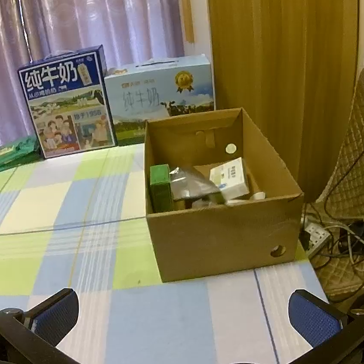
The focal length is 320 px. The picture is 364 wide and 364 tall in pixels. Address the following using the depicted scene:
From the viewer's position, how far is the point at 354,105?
0.907 meters

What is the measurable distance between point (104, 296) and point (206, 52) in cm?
81.6

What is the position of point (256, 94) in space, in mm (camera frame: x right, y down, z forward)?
(234, -283, 981)

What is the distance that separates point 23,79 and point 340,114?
1.029m

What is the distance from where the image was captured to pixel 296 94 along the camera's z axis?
3.257 feet

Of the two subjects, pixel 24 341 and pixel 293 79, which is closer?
pixel 24 341

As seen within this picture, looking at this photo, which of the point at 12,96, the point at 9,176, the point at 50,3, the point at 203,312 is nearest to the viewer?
the point at 203,312

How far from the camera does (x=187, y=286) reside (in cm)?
46.4

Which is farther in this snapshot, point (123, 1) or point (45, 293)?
point (123, 1)

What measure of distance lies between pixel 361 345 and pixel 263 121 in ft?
3.359

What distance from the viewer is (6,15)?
1.391 metres

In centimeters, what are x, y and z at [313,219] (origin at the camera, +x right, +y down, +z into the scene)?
(43.5, 11.7, 99.9)

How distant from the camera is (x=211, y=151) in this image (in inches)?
28.86

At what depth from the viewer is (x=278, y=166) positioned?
49.7cm

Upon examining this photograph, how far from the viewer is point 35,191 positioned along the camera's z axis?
751 mm

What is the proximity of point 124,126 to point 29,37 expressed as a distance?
111.3 centimetres

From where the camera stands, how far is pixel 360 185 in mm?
910

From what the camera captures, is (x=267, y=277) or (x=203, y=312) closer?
(x=203, y=312)

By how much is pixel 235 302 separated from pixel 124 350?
6.62 inches

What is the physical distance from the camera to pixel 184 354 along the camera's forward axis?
1.205 feet

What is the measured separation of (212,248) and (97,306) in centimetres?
19.3

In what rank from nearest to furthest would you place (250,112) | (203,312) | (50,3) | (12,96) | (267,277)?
(203,312)
(267,277)
(250,112)
(50,3)
(12,96)

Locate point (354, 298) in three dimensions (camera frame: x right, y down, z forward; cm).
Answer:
(49.1, 32.0, 77.8)
